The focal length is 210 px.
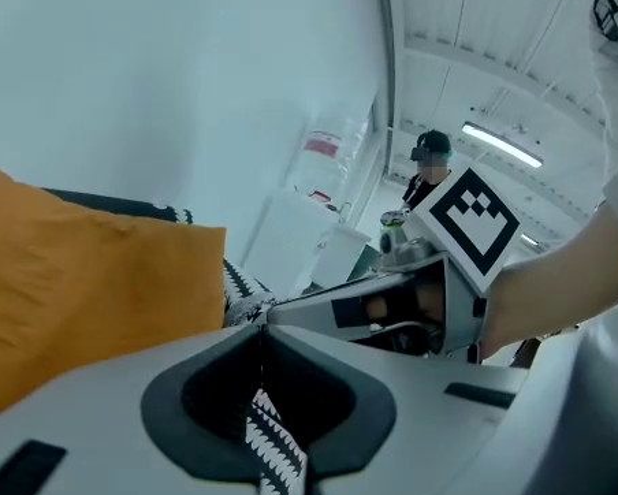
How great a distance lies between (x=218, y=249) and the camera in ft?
1.423

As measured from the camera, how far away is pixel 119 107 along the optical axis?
279mm

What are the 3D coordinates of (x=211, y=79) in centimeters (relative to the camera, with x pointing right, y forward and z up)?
(-25.9, 44.1, 48.5)

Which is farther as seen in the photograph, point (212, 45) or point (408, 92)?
point (408, 92)

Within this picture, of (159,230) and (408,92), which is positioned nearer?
(159,230)

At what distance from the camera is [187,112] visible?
441mm

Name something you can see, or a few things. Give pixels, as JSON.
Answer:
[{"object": "thin patterned strap", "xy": [270, 453]}]

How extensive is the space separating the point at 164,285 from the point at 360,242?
164.0 cm

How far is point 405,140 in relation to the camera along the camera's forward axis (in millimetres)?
3089

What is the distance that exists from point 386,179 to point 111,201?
4.861 metres

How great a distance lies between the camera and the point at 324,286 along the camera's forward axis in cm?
188.6

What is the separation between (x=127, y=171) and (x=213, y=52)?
418mm

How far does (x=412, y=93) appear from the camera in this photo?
6.920ft

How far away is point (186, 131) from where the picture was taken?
47.1 cm

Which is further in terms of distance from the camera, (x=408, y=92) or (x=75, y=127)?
(x=408, y=92)

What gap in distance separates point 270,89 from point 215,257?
0.676 meters

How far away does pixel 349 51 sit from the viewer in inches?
38.71

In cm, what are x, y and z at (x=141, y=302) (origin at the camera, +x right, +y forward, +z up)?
(-26.0, 26.1, -9.7)
